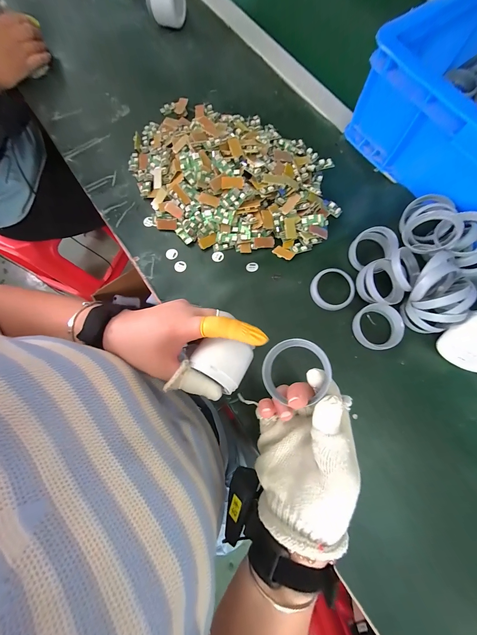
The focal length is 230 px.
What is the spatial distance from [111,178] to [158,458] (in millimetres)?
423

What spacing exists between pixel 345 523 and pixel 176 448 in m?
0.150

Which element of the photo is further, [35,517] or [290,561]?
[290,561]

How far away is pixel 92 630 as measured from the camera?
118mm

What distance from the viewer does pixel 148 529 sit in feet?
0.510

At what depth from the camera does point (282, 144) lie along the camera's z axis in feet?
1.254

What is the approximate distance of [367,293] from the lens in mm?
315

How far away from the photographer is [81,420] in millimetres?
174

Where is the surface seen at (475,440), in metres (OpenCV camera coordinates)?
(0.299, 0.155, 0.295)

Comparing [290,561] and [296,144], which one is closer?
[290,561]

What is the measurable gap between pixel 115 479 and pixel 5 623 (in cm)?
6.7

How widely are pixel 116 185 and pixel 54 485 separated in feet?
1.334

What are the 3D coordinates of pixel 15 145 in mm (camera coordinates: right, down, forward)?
(-499, -386, 523)

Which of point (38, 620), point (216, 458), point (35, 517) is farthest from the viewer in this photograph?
point (216, 458)

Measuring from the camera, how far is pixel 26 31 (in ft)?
1.342

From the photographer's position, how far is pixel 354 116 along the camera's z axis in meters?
0.369

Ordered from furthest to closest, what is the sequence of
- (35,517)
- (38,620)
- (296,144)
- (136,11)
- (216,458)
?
(136,11) → (296,144) → (216,458) → (35,517) → (38,620)

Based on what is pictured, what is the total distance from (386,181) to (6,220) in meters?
0.838

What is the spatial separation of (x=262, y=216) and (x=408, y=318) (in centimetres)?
24.5

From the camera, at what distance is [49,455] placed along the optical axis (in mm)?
154

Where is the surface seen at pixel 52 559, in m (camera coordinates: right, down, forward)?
(-0.102, 0.134, 0.129)

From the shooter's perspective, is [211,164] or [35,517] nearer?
[35,517]

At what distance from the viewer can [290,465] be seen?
207mm
